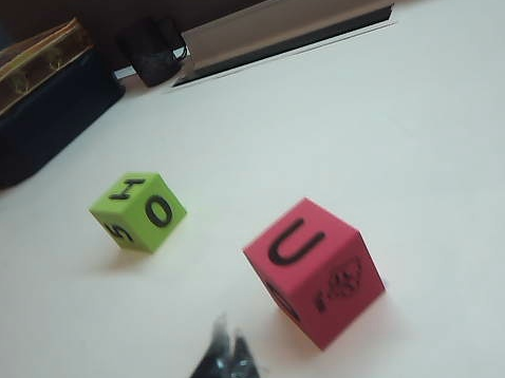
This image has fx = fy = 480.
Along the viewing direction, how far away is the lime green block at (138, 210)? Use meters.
0.411 meters
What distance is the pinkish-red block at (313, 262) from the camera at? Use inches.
9.9 inches
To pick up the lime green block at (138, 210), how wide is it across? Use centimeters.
6.7 centimeters
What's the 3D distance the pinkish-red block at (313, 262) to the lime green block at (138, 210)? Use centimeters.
21.1 centimeters
